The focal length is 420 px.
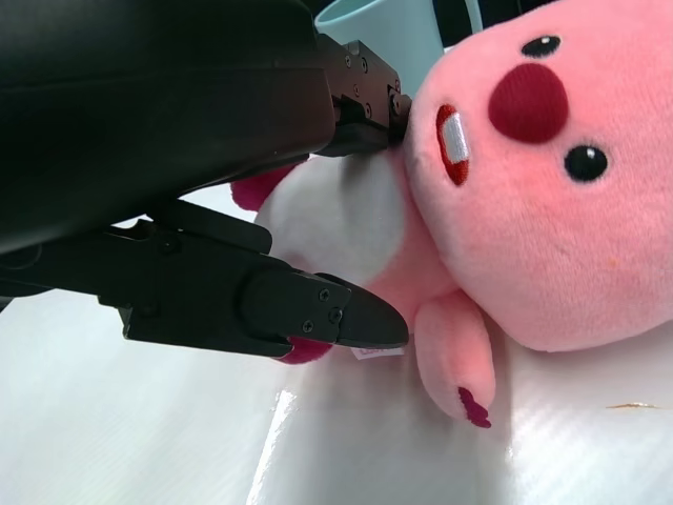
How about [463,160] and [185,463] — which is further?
[185,463]

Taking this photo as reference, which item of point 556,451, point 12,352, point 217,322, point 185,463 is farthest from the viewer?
point 12,352

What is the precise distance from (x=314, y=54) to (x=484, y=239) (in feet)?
0.22

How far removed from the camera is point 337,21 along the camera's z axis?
307mm

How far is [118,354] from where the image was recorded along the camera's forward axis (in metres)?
0.29

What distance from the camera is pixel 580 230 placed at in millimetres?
111

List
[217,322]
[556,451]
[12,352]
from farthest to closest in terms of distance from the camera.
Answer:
[12,352], [556,451], [217,322]

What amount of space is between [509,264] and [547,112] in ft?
0.14

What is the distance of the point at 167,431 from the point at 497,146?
0.687 ft

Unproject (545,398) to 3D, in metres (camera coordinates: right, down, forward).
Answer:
(0.073, 0.053, 0.150)

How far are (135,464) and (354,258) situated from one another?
0.17 metres

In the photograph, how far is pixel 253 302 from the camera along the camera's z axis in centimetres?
9.7

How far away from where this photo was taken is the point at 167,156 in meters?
0.07

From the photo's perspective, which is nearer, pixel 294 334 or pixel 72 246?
pixel 72 246

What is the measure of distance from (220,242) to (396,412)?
0.11 m

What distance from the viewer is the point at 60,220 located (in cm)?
5.9

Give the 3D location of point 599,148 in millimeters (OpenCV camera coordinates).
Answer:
(66, -27, 106)

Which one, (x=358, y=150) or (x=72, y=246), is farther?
(x=358, y=150)

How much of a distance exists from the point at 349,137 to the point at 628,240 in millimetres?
81

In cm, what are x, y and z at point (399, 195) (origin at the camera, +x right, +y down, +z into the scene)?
(1.9, -1.9, 13.8)

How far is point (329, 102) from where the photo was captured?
0.300 feet

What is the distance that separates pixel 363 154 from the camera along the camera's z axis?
0.14 m

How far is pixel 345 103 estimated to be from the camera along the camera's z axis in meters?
0.12
